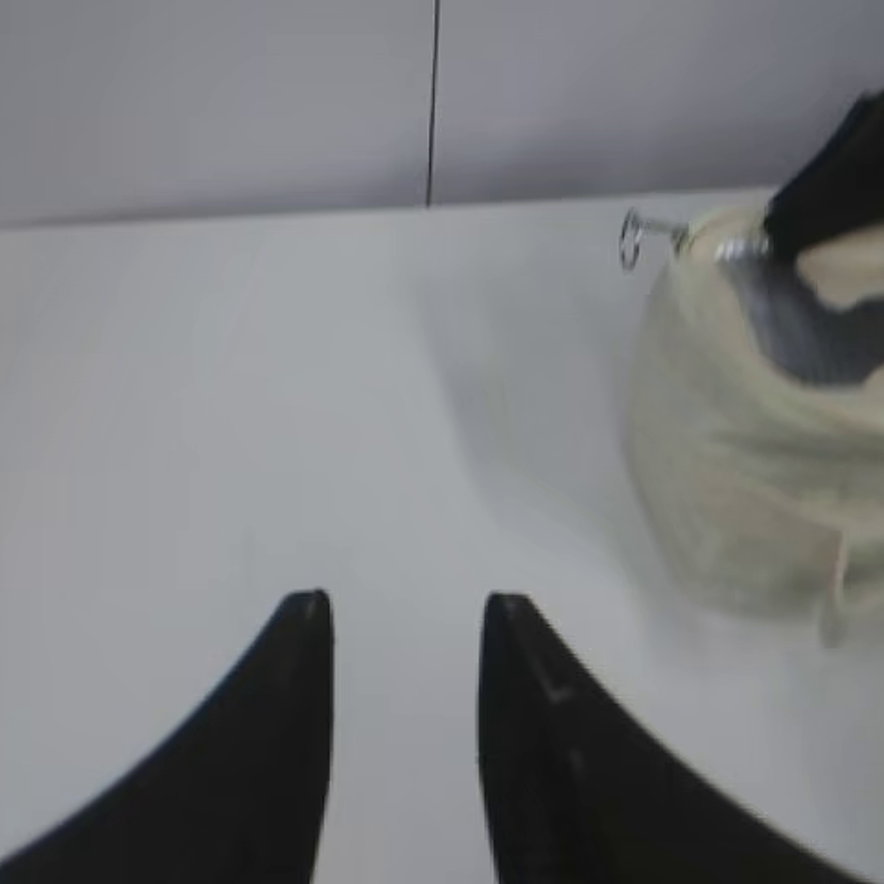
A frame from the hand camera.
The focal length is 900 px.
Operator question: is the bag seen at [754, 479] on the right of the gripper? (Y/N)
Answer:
Y.
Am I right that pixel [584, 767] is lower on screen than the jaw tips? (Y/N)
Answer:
Y.
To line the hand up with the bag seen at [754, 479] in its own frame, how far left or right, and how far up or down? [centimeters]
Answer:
15.3 cm right and 9.3 cm down.
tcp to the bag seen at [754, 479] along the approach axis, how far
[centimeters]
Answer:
Around 25.1 cm.
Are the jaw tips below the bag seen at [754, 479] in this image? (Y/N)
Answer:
Y.
